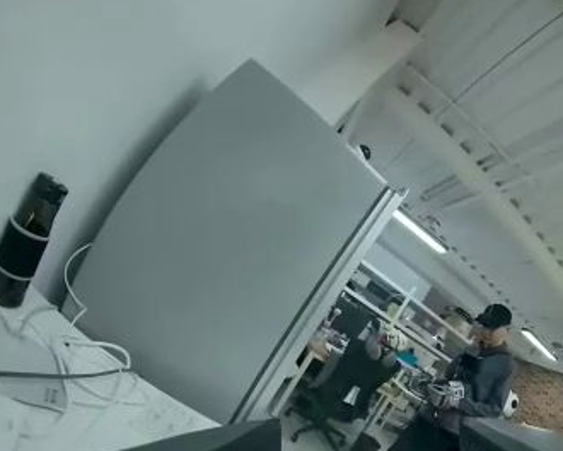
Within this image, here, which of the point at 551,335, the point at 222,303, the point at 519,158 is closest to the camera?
the point at 222,303

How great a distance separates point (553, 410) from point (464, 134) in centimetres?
465.3

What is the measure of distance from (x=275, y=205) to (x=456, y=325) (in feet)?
13.051

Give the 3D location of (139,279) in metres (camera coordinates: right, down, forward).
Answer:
(-0.329, 0.106, 0.591)

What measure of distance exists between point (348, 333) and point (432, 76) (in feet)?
8.568

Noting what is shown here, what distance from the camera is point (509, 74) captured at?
47.97 inches

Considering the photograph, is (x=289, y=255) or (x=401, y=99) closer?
(x=289, y=255)

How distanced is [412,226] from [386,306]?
1288mm

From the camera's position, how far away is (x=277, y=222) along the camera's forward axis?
0.639m

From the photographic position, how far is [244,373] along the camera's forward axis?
1.933 feet

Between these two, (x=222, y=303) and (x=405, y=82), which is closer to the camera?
(x=222, y=303)

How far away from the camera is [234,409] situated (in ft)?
1.882

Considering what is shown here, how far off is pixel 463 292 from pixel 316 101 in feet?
13.045

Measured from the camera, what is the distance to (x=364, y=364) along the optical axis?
175.6cm

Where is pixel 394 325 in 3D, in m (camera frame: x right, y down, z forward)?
(1.493, 1.337, 3.069)

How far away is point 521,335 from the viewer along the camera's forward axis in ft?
9.339

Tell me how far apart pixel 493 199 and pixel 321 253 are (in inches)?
88.95

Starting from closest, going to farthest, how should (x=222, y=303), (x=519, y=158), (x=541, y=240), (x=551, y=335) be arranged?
(x=222, y=303)
(x=519, y=158)
(x=541, y=240)
(x=551, y=335)

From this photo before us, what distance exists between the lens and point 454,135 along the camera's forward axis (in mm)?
1970

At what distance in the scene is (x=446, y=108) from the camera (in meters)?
1.846

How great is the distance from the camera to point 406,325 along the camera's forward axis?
3275mm

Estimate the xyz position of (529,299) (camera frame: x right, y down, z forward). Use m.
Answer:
(3.671, 0.952, 2.570)

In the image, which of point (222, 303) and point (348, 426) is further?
point (348, 426)
